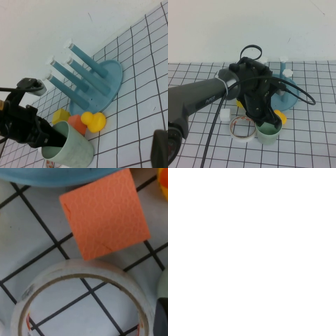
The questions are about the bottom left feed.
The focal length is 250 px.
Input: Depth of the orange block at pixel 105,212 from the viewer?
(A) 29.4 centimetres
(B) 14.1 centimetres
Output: B
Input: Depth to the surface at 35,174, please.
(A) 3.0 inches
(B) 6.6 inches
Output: B
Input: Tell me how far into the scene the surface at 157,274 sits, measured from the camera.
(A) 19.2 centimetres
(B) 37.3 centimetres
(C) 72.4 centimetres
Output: A
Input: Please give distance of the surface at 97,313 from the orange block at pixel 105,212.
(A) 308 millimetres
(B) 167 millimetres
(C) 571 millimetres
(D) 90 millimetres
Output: D
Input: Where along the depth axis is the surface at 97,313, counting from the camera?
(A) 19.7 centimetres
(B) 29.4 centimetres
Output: A
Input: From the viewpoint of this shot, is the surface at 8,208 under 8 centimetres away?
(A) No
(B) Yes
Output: A
